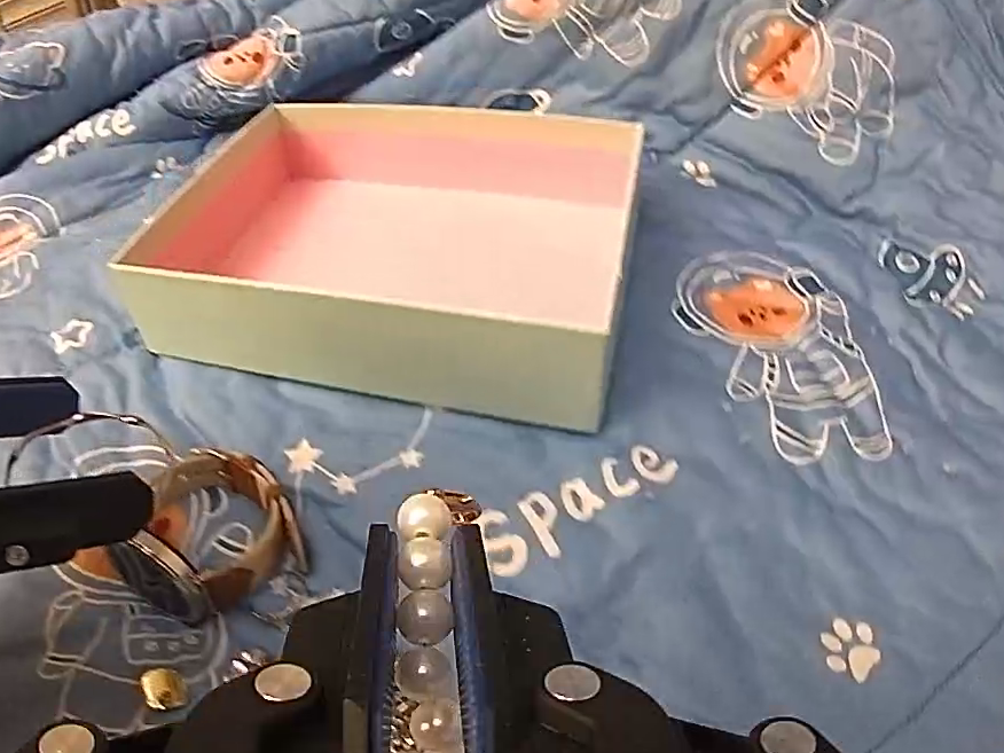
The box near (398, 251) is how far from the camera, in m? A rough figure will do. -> 0.34 m.
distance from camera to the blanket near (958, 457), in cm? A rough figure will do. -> 21 cm.
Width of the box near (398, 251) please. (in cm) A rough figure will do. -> 21 cm.
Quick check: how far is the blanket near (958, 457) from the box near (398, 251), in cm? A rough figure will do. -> 27 cm.
